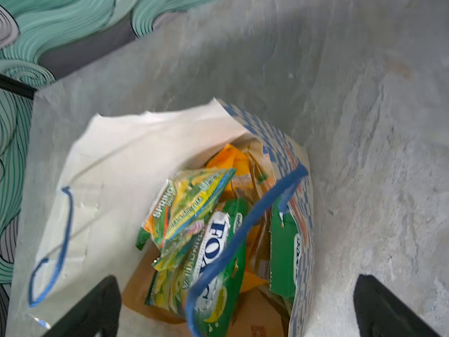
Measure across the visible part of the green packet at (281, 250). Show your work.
Real size ~ 2.8 cm
Opposite edges: (270, 250), (301, 251)
Apparent size = sqrt((301 - 270)**2 + (251 - 250)**2) = 31 px
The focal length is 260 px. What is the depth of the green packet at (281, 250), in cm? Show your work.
Distance from the camera = focal length * real size / apparent size = 260 * 2.8 / 31 = 23.5 cm
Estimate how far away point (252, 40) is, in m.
0.554
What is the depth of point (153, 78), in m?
0.650
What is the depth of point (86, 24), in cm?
68.2
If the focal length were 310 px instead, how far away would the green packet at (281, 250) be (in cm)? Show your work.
Distance from the camera = focal length * real size / apparent size = 310 * 2.8 / 31 = 28.0 cm
